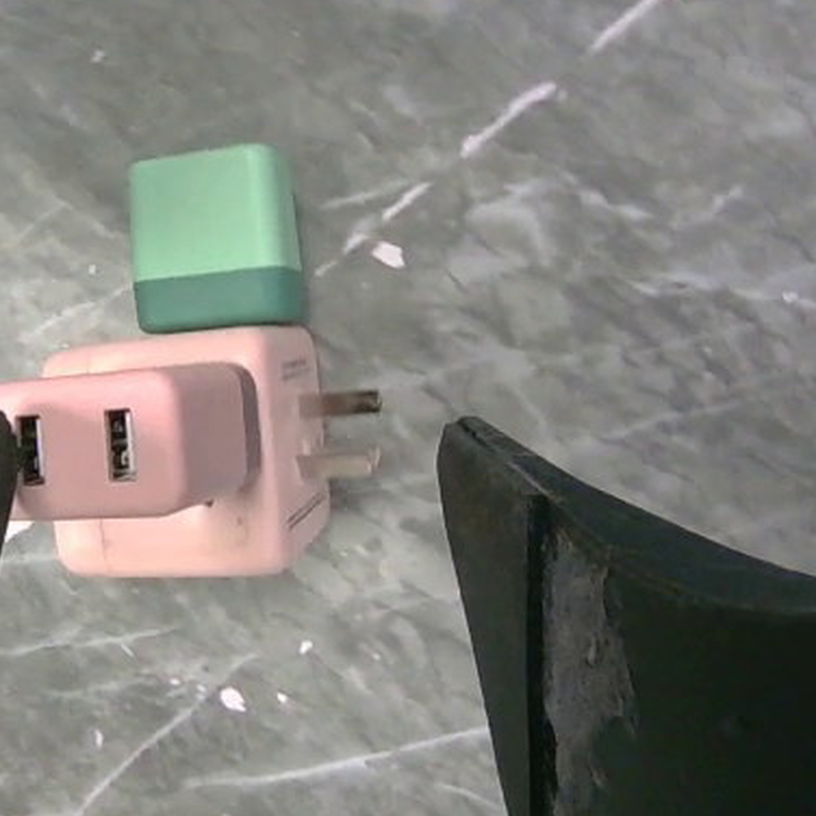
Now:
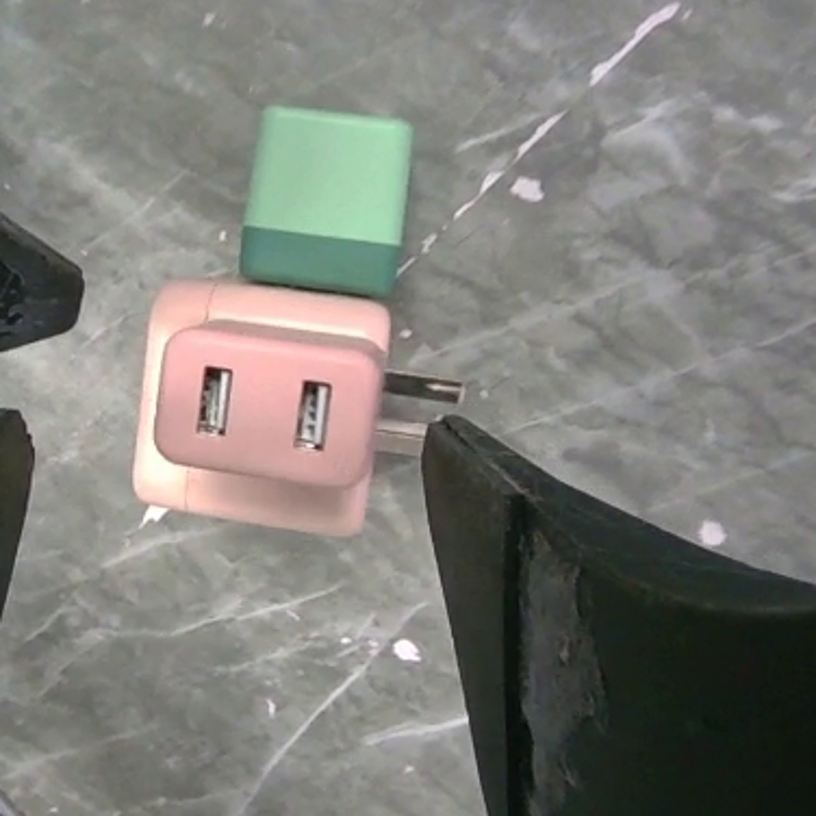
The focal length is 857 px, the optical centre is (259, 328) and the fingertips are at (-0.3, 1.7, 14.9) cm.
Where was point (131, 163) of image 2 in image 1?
[13, 190]
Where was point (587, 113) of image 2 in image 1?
[454, 185]
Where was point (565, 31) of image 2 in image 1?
[440, 100]
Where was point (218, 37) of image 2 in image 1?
[105, 75]
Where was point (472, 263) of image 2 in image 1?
[328, 323]
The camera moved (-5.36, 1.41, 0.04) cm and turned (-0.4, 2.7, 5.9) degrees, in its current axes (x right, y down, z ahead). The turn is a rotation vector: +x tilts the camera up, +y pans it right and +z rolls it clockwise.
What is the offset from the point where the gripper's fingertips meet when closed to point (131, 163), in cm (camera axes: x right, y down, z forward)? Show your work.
In image 1: (13, 190)
Lens distortion: small
Corrected for the turn = (13, 190) rotated by (0.4, -2.7, -5.9) degrees = (-45, 210)
Parallax in x = -45 − 131 = -176 px
Pixels from centre = -45 − 259 = -304 px
Depth = (focal length × move right − pixels from centre × move ahead) / parallax = (857 × (-5.36) − (-304) × 0.04) / (-176) = (-4593.52 − (-12.16)) / (-176) = -4581.36 / (-176) = 26.0 cm
Right of the camera = (x − centre x) × depth / focal length = (131 − 259) × 26.0 / 857 = -3.9 cm
Down from the camera = (y − centre y) × depth / focal length = (163 − 328) × 26.0 / 857 = -5.0 cm
Offset = (right, down, depth) − fingertips = (-3.9, -5.0, 26.0) − (-0.3, 1.7, 14.9) = (-3.6, -6.7, 11.1) cm
Between the fingers? no
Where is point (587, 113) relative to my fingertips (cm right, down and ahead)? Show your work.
In image 1: (454, 185)
Lens distortion: small
Corrected for the turn = (454, 185) rotated by (0.4, -2.7, -5.9) degrees = (396, 163)
Parallax in x = 396 − 587 = -191 px
Pixels from centre = 396 − 259 = 137 px
Depth = (focal length × move right − pixels from centre × move ahead) / parallax = (857 × (-5.36) − 137 × 0.04) / (-191) = (-4593.52 − 5.48) / (-191) = -4599 / (-191) = 24.1 cm
Right of the camera = (x − centre x) × depth / focal length = (587 − 259) × 24.1 / 857 = 9.2 cm
Down from the camera = (y − centre y) × depth / focal length = (113 − 328) × 24.1 / 857 = -6.0 cm
Offset = (right, down, depth) − fingertips = (9.2, -6.0, 24.1) − (-0.3, 1.7, 14.9) = (9.5, -7.7, 9.2) cm
Between the fingers? no
